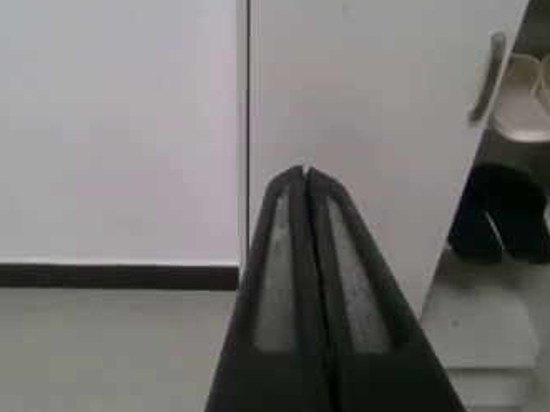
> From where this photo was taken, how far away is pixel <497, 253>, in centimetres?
~66.0 cm
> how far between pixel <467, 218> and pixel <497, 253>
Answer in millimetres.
~62 mm
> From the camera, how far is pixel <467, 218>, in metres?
~0.701 m
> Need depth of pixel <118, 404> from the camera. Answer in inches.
~32.4 in
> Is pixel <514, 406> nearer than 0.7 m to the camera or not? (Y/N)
N
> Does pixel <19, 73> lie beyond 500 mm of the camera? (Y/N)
Y
